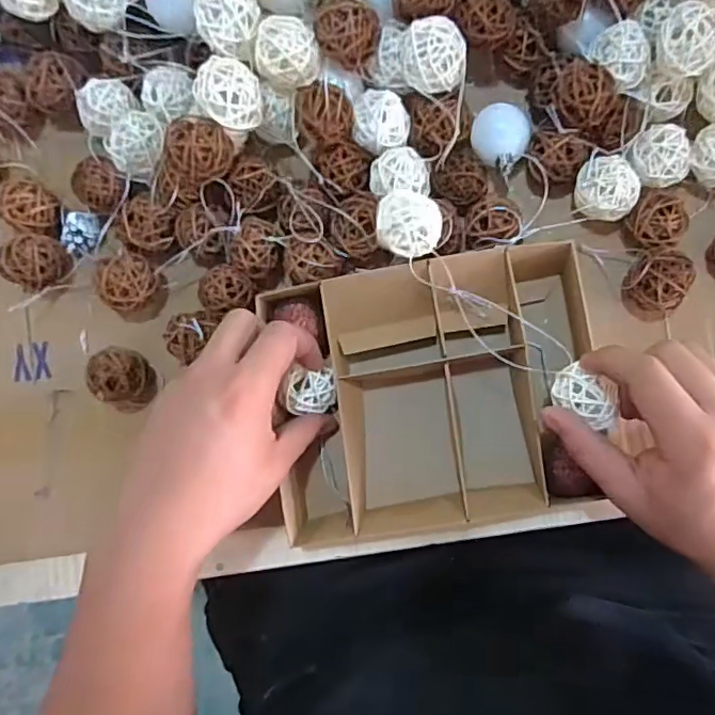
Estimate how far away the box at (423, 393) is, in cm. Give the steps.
Opposite edges: (257, 312), (579, 270)
Physical size ≈ 21.6 cm
Size in the image = √((579 − 257)² + (312 − 270)²) = 325 px
Focal length ≈ 590 px
Depth = focal length × physical size / size in the image = 590 × 21.6 / 325 = 39.2 cm
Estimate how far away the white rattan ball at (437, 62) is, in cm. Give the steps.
Opposite edges: (433, 16), (432, 97)
Physical size ≈ 5.1 cm
Size in the image = √((433 − 432)² + (97 − 16)²) = 81 px
Depth = focal length × physical size / size in the image = 590 × 5.1 / 81 = 37.1 cm
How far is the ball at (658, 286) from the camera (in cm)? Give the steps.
Opposite edges: (621, 285), (693, 284)
Physical size ≈ 4.8 cm
Size in the image = √((693 − 621)² + (285 − 284)²) = 72 px
Depth = focal length × physical size / size in the image = 590 × 4.8 / 72 = 39.3 cm
